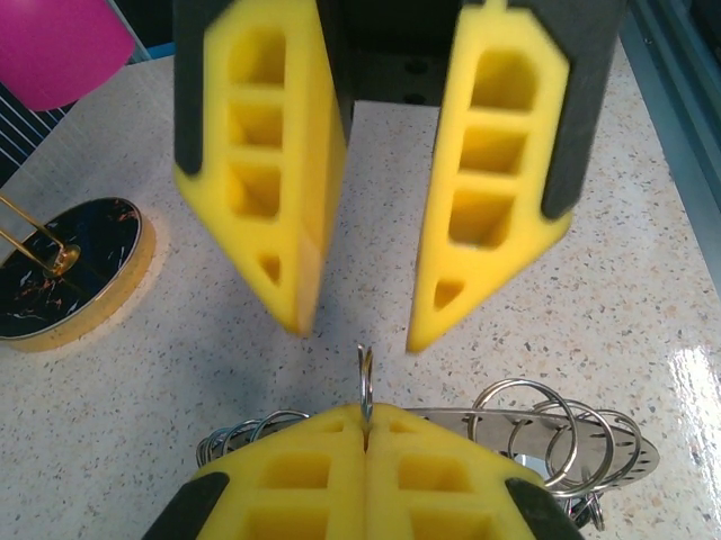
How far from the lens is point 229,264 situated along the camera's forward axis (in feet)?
1.135

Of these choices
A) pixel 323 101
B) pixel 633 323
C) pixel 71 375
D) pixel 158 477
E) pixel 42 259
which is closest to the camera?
pixel 323 101

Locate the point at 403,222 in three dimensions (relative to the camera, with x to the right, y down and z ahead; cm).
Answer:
(3.2, -3.5, 32.2)

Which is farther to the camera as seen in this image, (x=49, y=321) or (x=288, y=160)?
(x=49, y=321)

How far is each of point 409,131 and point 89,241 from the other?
0.298 meters

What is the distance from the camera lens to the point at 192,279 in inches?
13.70

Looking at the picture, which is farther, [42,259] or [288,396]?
[42,259]

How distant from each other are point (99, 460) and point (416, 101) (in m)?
0.286

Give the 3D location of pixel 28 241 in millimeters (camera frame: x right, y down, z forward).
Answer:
(-313, -27, 409)

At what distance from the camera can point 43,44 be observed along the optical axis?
24.3 cm

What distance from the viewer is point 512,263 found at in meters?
0.077

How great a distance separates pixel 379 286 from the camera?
0.294 meters

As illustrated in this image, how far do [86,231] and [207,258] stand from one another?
0.432 ft

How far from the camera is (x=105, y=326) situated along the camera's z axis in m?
0.343

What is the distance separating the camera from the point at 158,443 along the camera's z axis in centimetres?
26.8

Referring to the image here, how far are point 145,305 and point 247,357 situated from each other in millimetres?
114

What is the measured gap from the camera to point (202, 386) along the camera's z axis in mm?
285
